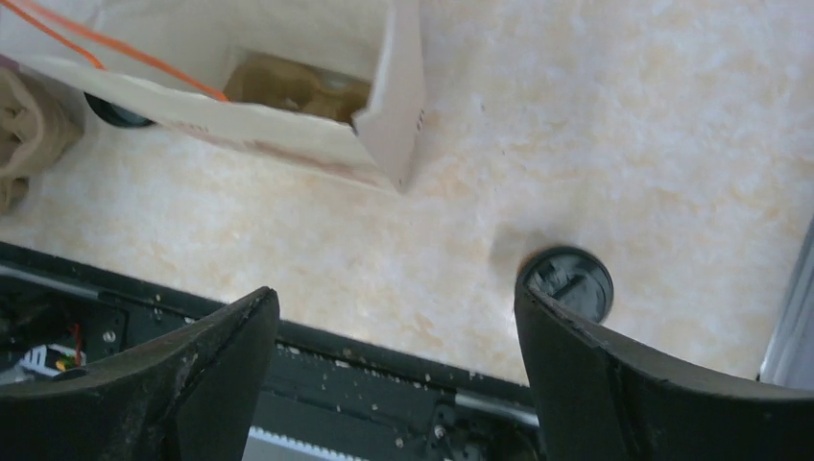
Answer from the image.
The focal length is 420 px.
Q1. How far is the black lid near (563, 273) from the fingertips along the camera's axes (x right, y down, z forward)? Express x, y, z in cm as the signed offset from the fingertips to it.
A1. (14.8, 1.6, 23.2)

